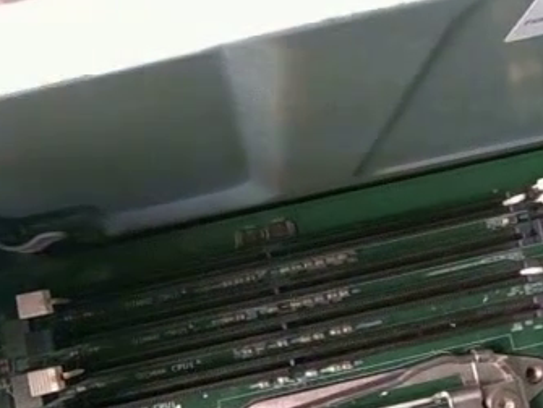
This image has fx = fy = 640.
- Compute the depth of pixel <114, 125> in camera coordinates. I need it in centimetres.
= 10.6
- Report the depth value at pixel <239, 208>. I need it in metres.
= 0.188
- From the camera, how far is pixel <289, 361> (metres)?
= 0.180
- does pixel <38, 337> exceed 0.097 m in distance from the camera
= yep
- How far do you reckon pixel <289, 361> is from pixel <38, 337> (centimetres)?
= 6.8
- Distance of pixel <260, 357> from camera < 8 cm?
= nope
